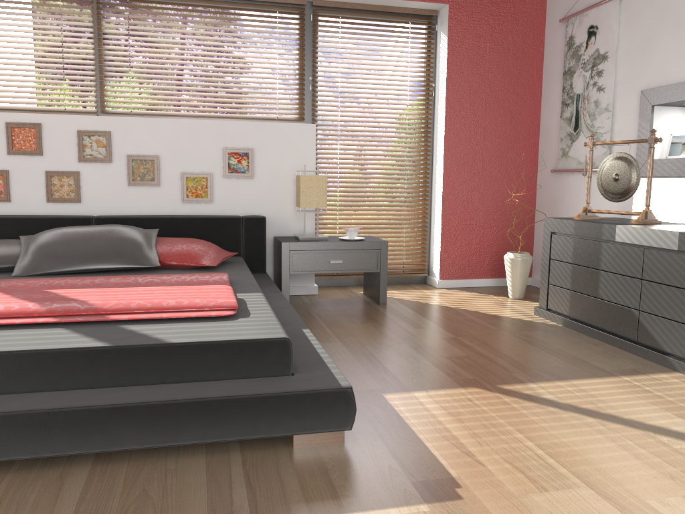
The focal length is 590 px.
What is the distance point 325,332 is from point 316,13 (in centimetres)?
248

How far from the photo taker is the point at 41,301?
6.99 feet

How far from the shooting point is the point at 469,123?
14.7ft

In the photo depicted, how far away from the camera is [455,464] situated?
1710mm

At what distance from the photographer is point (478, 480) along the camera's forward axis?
162cm

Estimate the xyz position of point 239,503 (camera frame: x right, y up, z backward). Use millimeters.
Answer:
(-260, -619, -1490)

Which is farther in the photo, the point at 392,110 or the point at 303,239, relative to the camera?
the point at 392,110

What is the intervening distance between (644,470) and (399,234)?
3111mm

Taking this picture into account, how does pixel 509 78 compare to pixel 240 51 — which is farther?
pixel 509 78

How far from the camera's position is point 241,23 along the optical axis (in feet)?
13.9

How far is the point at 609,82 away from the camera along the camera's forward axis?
3.82m

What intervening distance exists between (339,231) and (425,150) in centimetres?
92

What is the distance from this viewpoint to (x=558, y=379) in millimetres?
2477

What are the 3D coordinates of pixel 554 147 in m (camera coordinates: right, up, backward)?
(1.59, 0.82, -4.45)

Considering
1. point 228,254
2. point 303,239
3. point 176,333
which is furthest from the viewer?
point 303,239

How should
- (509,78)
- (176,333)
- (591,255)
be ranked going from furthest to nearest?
(509,78) → (591,255) → (176,333)

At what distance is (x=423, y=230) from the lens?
15.5ft

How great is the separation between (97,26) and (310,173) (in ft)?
5.61

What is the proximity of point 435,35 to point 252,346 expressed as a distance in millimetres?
3488

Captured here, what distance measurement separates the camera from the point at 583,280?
325 cm

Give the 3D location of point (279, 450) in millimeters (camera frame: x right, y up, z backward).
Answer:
(-190, -583, -1785)

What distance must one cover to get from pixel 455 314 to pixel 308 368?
6.21ft

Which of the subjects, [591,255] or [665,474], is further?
[591,255]
